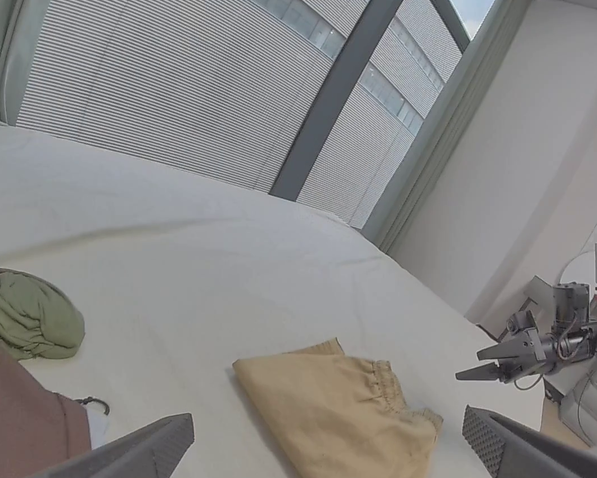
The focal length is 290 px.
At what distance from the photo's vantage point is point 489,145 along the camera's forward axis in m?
1.86

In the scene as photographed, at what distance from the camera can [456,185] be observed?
2.01m

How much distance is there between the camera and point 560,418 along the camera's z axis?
4.776ft

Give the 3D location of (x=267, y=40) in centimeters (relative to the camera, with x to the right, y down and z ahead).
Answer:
(-15.7, -92.4, 123.6)

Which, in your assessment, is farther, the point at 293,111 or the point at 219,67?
the point at 293,111

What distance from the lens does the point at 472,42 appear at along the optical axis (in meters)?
1.67

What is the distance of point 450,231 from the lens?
79.18 inches

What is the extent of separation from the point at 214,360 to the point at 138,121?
1.14 metres

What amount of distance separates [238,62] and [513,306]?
2.62m

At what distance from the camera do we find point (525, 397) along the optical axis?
2.160 feet

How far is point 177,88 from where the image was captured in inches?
44.90

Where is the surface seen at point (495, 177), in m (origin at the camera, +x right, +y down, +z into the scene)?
(1.394, -0.472, 1.819)

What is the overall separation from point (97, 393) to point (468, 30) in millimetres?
2750

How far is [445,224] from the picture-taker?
2040mm

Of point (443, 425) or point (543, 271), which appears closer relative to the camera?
point (443, 425)

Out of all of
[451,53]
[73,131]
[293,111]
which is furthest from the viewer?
[451,53]

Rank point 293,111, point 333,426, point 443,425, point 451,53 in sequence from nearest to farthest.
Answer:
point 333,426 → point 443,425 → point 293,111 → point 451,53

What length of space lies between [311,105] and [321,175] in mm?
403

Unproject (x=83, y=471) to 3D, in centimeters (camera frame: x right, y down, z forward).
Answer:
(-4.7, 4.7, 4.2)

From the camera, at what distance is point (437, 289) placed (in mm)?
2011

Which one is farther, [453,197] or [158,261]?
[453,197]

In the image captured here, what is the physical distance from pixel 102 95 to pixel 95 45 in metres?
0.19

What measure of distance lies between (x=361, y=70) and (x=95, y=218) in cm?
144.5
